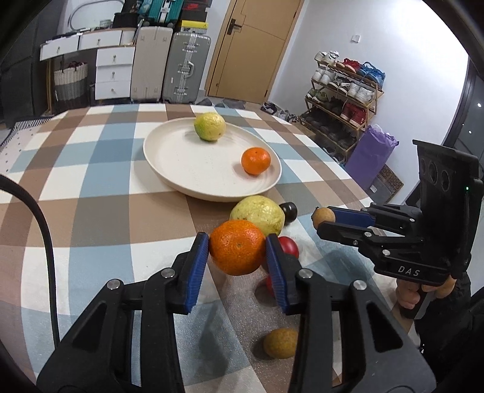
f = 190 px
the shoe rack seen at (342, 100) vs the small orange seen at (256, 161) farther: shoe rack
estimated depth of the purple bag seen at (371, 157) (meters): 1.252
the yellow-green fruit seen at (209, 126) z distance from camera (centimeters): 31.6
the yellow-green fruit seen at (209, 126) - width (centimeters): 5.9
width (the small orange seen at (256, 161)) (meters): 0.049
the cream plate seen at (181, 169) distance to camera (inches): 10.5
